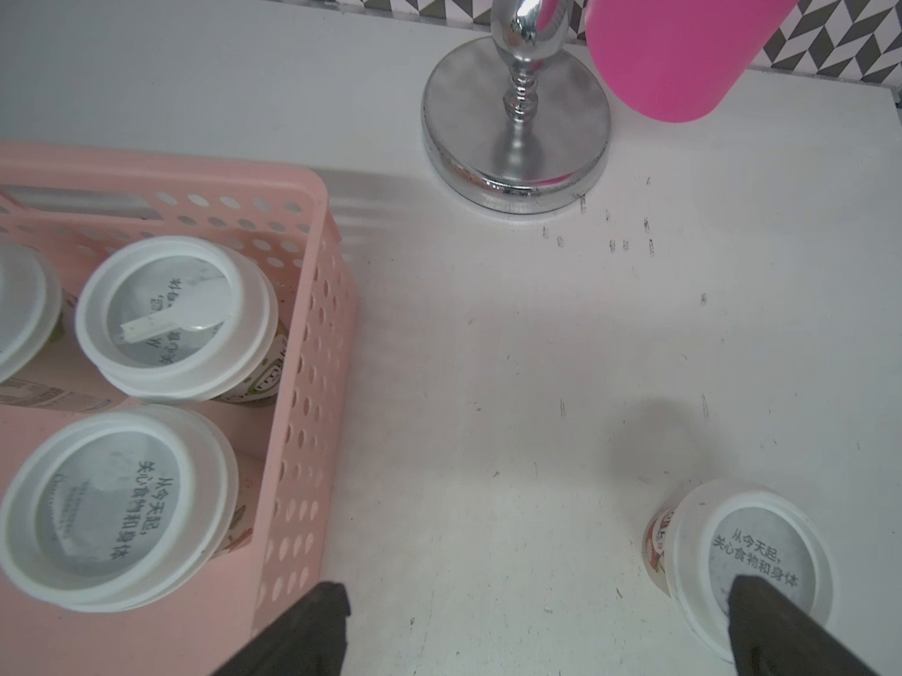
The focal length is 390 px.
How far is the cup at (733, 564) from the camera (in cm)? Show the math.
True span ≈ 7.2 cm
Opposite edges: (665, 592), (818, 531)
Span in the image = sqrt((818 - 665)^2 + (592 - 531)^2) = 165 px
Distance from the camera = focal length * true span / span in the image = 390 * 7.2 / 165 = 17.0 cm
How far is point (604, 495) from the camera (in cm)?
24.6
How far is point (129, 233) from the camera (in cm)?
20.3
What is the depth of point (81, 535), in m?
0.148
